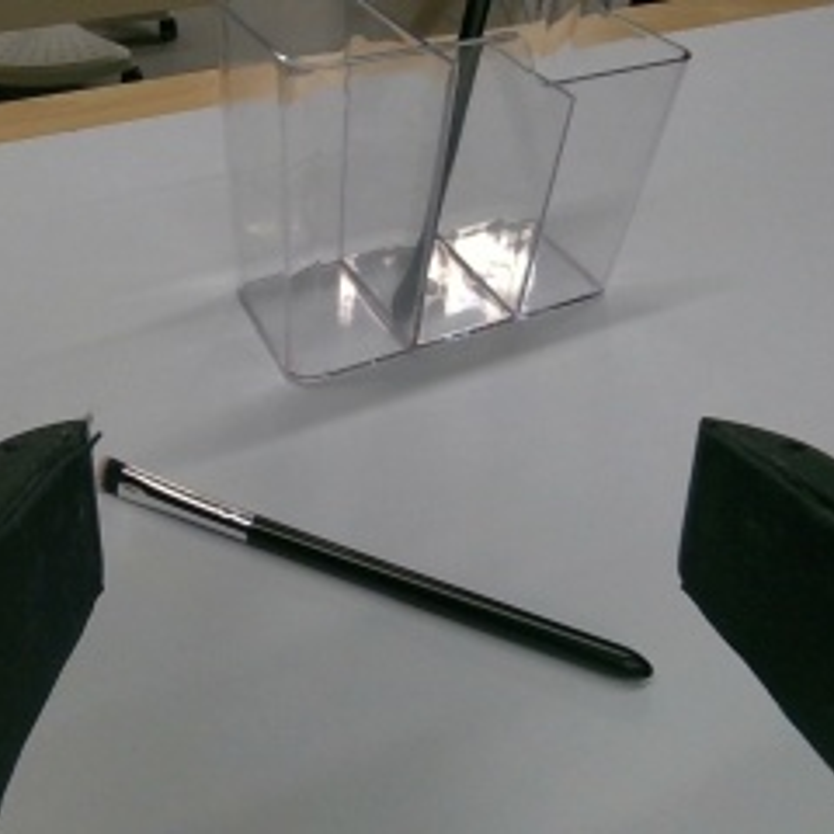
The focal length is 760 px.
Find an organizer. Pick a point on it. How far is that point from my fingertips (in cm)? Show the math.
Where the fingertips would meet: pixel (378, 466), depth ≈ 11.4 cm
Organizer: pixel (443, 154), depth ≈ 20.1 cm
Ahead = object depth - fingertip depth = 20.1 - 11.4 = 8.7 cm
Right of the fingertips ≈ 2.5 cm
Down from the fingertips ≈ -7.7 cm
Straight-line distance = sqrt(ahead^2 + right^2 + down^2) = sqrt(8.7^2 + 2.5^2 + (-7.7)^2) = 11.9 cm
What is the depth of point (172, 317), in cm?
26.6
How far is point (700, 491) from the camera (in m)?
0.093
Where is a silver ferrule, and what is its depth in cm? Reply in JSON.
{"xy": [147, 491], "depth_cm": 21.1}
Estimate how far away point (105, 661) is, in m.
0.177
